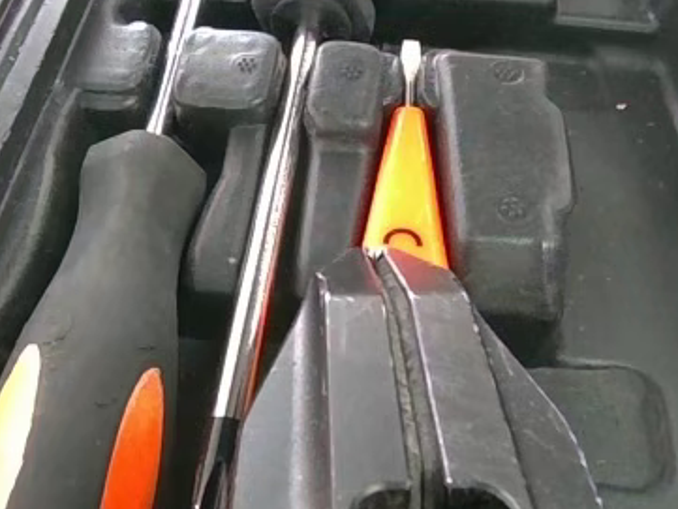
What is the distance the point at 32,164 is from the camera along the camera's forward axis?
0.112 meters

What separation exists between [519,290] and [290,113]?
4.7cm

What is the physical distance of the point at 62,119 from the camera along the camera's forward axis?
11.8cm

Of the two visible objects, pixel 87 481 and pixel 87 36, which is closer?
pixel 87 481

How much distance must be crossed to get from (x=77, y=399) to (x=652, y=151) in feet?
0.359

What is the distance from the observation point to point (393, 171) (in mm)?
115

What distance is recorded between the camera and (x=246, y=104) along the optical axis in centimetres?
12.0

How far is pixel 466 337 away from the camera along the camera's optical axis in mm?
93

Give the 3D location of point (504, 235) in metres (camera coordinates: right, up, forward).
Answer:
(0.023, 0.003, 0.107)

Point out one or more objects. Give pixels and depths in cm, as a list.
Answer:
- slim orange screwdriver (404, 177): 11.5 cm

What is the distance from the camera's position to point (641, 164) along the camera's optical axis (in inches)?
5.41

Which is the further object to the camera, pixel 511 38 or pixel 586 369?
pixel 511 38

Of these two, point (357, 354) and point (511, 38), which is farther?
point (511, 38)

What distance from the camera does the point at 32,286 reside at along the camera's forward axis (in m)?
0.103

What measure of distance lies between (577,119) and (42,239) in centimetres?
9.9

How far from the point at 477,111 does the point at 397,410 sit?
0.065 meters

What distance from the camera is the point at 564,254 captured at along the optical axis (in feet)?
0.355

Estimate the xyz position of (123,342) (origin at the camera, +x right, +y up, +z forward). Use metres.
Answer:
(-0.028, -0.011, 0.094)
